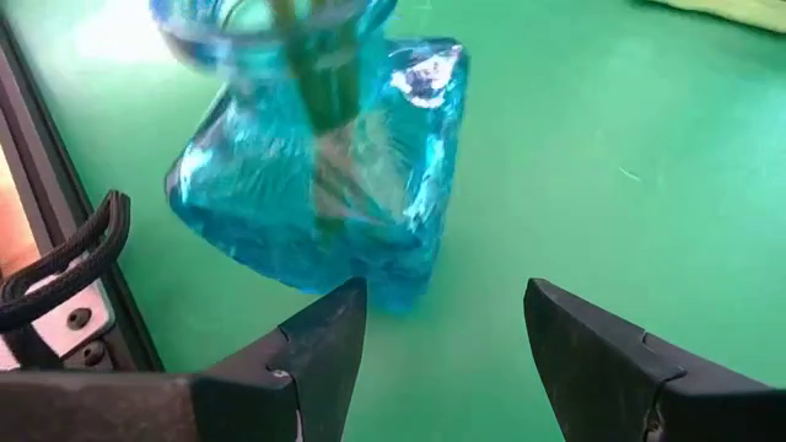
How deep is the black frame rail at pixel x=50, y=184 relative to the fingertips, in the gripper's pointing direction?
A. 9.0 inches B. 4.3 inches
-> B. 4.3 inches
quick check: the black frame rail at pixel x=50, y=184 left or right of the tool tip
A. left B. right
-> A. left
